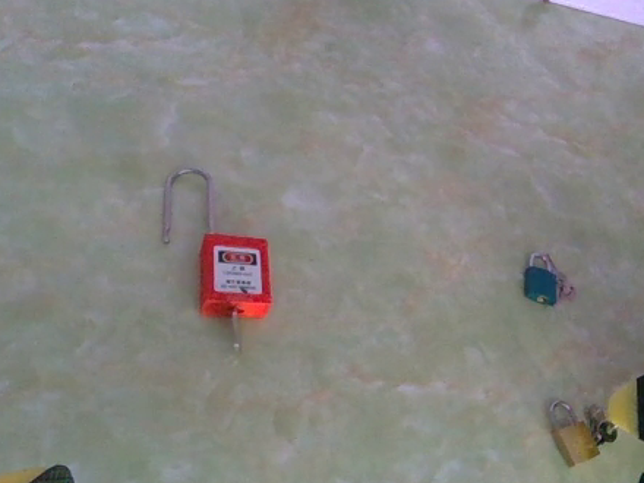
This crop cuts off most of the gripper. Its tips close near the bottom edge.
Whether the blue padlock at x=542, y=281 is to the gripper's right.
Yes.
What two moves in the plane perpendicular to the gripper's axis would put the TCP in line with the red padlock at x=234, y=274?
Left: 7.2 cm, then down: 8.4 cm.
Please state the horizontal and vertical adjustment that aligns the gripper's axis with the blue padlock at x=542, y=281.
Right: 13.9 cm, then down: 13.8 cm.
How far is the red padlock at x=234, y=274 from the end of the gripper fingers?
24.9 cm.
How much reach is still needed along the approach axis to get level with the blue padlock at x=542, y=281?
31.7 cm.
